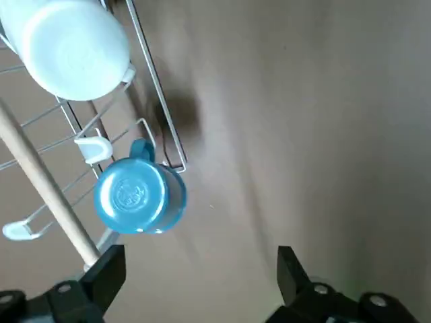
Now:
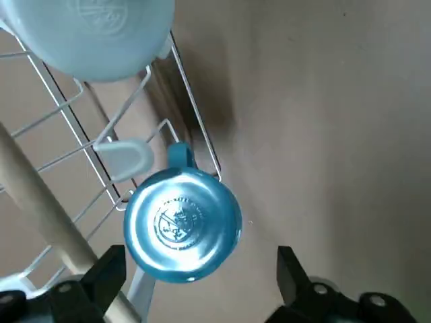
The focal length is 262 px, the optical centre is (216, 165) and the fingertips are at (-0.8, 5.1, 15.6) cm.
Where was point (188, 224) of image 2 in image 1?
[138, 196]
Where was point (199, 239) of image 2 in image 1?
[145, 206]
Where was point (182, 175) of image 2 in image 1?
[136, 163]
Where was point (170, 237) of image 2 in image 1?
[123, 204]
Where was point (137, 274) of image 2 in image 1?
[107, 231]
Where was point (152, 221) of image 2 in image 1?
[112, 192]
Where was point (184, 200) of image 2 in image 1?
[136, 180]
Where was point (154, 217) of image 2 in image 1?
[113, 189]
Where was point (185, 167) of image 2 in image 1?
[139, 158]
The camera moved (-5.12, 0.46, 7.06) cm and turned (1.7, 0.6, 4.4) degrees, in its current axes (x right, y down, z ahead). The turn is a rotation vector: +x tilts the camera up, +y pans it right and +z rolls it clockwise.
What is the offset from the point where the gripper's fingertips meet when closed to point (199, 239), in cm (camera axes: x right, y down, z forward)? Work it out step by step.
In image 1: (145, 206)
Lens distortion: small
With the camera's turn undone = (145, 206) rotated by (-1.7, -0.6, -4.4) degrees = (145, 220)
Shift in x = 145 - 199 = -54 px
Pixels from centre = 145 - 216 = -71 px
Depth = (focal length × move right - pixels from centre × move ahead) / shift = (262 × (-5.12) - (-71) × 7.06) / (-54) = (-1341.44 - (-501.26)) / (-54) = -840.18 / (-54) = 15.6 cm
Right of the camera = (x - centre x) × depth / focal length = (199 - 216) × 15.6 / 262 = -1.0 cm
Down from the camera = (y - centre y) × depth / focal length = (239 - 165) × 15.6 / 262 = 4.4 cm
Offset = (right, down, depth) - fingertips = (-1.0, 4.4, 15.6) - (-0.8, 5.1, 15.6) = (-0.2, -0.7, 0.0) cm
Between the fingers? yes
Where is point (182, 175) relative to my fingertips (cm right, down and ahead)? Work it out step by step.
In image 1: (136, 163)
Lens distortion: small
With the camera's turn undone = (136, 163) rotated by (-1.7, -0.6, -4.4) degrees = (133, 177)
Shift in x = 133 - 182 = -49 px
Pixels from centre = 133 - 216 = -83 px
Depth = (focal length × move right - pixels from centre × move ahead) / shift = (262 × (-5.12) - (-83) × 7.06) / (-49) = (-1341.44 - (-585.98)) / (-49) = -755.46 / (-49) = 15.4 cm
Right of the camera = (x - centre x) × depth / focal length = (182 - 216) × 15.4 / 262 = -2.0 cm
Down from the camera = (y - centre y) × depth / focal length = (175 - 165) × 15.4 / 262 = 0.6 cm
Offset = (right, down, depth) - fingertips = (-2.0, 0.6, 15.4) - (-0.8, 5.1, 15.6) = (-1.2, -4.5, -0.2) cm
Between the fingers? no
